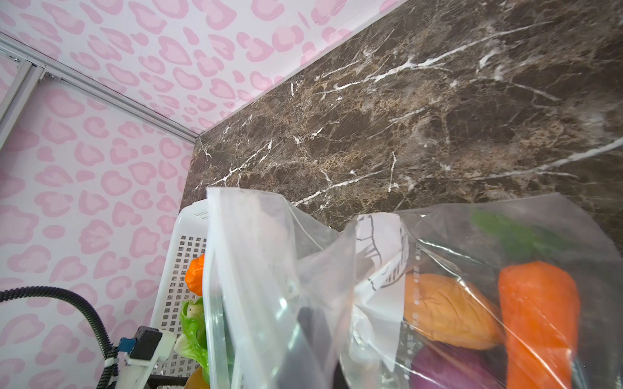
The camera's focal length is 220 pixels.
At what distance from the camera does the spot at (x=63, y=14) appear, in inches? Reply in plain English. The range from the camera to the spot at (x=63, y=14) is 18.3 inches.
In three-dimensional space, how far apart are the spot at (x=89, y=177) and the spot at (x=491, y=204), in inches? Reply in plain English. Taking depth into account, the spot at (x=89, y=177) and the spot at (x=491, y=204) are 35.3 inches apart.
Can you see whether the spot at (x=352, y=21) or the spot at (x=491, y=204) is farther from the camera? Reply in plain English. Of the spot at (x=352, y=21) and the spot at (x=491, y=204), the more distant from the viewpoint is the spot at (x=352, y=21).
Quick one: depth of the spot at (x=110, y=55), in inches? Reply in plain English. The image puts the spot at (x=110, y=55) at a depth of 21.5 inches.
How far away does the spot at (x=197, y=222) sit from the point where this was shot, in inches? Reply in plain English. Judging by eye, the spot at (x=197, y=222) is 17.7 inches from the camera.
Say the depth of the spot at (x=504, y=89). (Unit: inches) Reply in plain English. In camera coordinates, the spot at (x=504, y=89) has a depth of 9.5 inches.
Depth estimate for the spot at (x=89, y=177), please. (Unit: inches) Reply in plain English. The spot at (x=89, y=177) appears at a camera distance of 24.2 inches.
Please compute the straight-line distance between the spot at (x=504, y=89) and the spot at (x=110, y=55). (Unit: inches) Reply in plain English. A straight line from the spot at (x=504, y=89) to the spot at (x=110, y=55) would be 31.8 inches long.
